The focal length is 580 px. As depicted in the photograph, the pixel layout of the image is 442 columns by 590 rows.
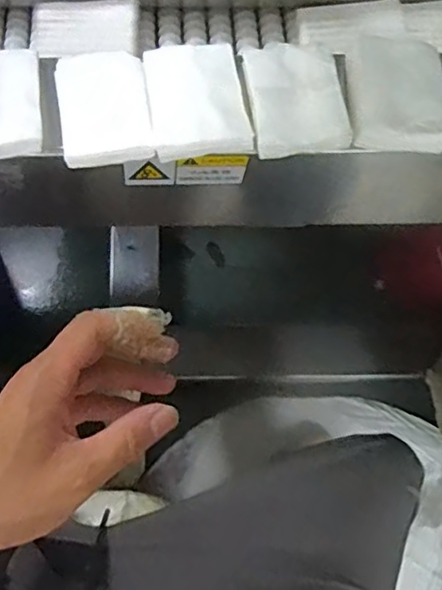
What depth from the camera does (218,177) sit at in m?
0.491

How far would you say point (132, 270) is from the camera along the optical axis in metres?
1.210

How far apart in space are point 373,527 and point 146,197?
937 mm

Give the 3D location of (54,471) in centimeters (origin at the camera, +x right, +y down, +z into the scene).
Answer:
(-8.9, 9.2, 31.6)

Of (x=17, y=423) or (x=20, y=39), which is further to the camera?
(x=20, y=39)

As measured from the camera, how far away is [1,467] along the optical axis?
0.304m

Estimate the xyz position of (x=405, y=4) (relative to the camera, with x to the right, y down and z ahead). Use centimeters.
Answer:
(18.2, -28.7, 55.7)

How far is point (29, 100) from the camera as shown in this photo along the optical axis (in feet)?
1.370

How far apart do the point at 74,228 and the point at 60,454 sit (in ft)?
3.725

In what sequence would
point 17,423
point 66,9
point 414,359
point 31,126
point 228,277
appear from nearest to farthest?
1. point 17,423
2. point 31,126
3. point 66,9
4. point 414,359
5. point 228,277

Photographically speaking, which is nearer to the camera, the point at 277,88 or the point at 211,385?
the point at 277,88

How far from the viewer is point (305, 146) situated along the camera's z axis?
44.4cm

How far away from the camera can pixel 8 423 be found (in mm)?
312

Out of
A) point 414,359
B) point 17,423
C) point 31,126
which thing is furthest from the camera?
point 414,359

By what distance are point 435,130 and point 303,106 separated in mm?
105

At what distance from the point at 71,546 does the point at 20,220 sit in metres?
0.881

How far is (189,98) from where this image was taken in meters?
0.434

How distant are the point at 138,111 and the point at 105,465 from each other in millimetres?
253

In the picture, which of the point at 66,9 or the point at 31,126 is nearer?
the point at 31,126

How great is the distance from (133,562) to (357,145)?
0.461 m

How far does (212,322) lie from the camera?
141.3cm

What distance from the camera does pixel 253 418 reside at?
1310 millimetres

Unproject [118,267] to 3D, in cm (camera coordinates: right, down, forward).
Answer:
(-21.7, -6.0, 119.9)
